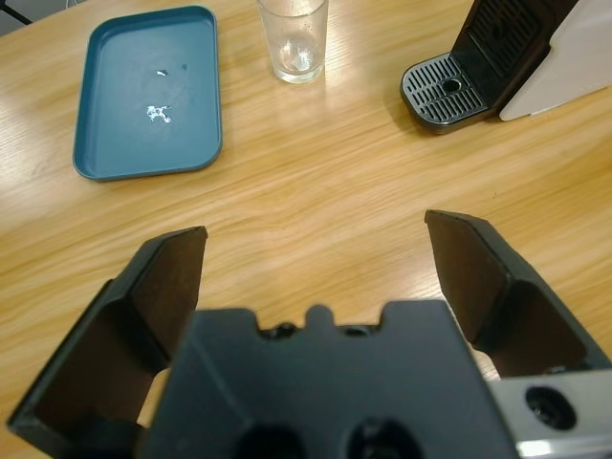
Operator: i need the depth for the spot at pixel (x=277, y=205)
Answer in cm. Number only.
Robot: 31.1
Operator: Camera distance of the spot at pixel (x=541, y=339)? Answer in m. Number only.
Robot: 0.068
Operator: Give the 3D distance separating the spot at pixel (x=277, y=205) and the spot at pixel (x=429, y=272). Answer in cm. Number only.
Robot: 17.4
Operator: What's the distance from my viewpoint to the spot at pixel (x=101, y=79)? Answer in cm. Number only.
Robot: 35.3
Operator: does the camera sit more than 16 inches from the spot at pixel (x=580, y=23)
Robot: no
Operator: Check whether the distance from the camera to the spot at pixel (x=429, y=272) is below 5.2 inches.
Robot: no
